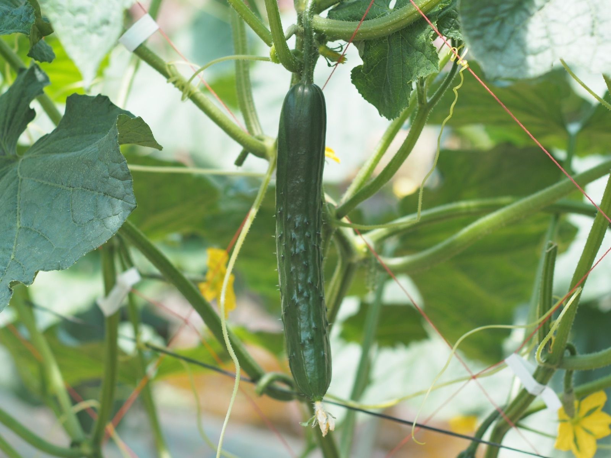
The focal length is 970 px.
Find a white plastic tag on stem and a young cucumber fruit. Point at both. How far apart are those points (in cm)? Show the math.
White plastic tag on stem: at (533, 382), depth ≈ 63.5 cm
Young cucumber fruit: at (302, 237), depth ≈ 55.7 cm
Difference in the image plane ≈ 17.8 cm
Depth difference = 63.5 − 55.7 = 7.8 cm
Total distance = √(difference in the image plane² + depth difference²) = √(17.8² + 7.8²) = 19.4 cm
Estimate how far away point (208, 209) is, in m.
0.898
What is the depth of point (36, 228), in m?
0.568
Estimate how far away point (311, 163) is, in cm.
55.2
